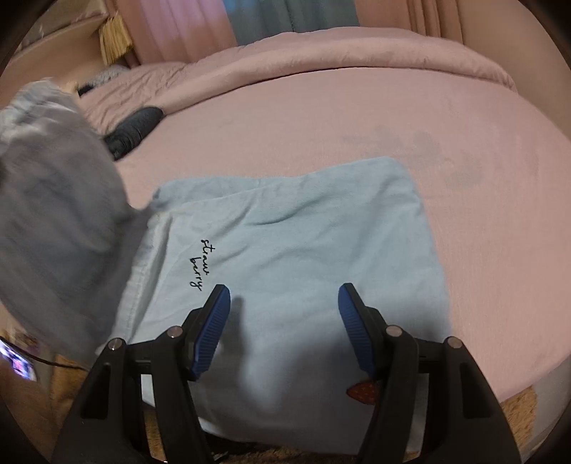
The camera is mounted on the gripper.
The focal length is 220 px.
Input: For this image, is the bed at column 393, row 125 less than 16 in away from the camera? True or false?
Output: true
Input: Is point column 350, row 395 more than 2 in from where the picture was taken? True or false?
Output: true
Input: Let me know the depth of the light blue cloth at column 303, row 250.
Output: 5.4 in
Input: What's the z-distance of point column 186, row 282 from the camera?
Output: 5.5 in
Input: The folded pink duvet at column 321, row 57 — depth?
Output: 17.2 in
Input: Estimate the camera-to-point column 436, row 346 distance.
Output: 2.5 in
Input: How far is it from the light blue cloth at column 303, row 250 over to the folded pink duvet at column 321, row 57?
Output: 22.2 in
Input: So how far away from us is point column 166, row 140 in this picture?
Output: 16.6 in
